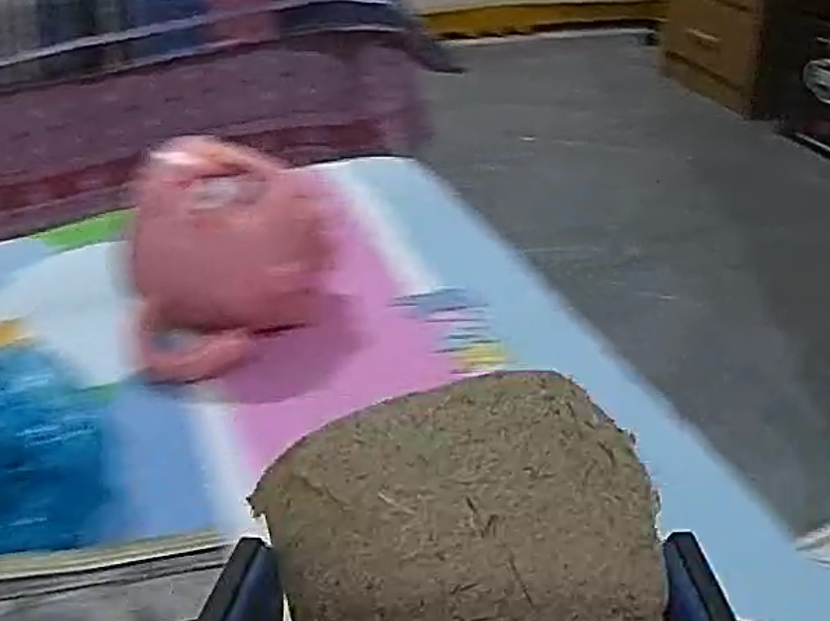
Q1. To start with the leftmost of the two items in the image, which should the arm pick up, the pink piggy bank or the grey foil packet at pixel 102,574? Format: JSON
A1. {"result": "the grey foil packet"}

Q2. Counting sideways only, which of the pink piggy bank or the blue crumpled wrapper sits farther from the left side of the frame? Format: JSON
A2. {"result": "the pink piggy bank"}

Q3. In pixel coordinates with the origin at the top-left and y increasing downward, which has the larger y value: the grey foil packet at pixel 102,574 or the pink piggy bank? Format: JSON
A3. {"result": "the grey foil packet"}

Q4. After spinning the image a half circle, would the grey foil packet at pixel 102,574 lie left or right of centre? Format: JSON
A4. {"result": "right"}

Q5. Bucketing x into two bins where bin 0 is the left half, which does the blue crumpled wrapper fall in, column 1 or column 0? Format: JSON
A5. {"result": "column 0"}

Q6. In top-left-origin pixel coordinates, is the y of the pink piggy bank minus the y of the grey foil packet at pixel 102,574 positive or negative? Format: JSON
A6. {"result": "negative"}

